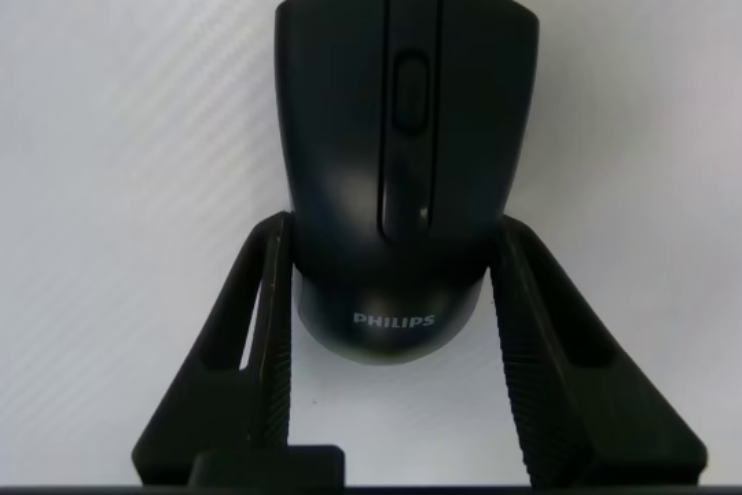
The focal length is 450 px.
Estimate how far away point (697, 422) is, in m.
0.18
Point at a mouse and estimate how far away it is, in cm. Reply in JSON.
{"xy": [401, 124], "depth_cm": 9.2}
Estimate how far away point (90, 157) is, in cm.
12.6
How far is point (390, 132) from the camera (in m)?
0.09
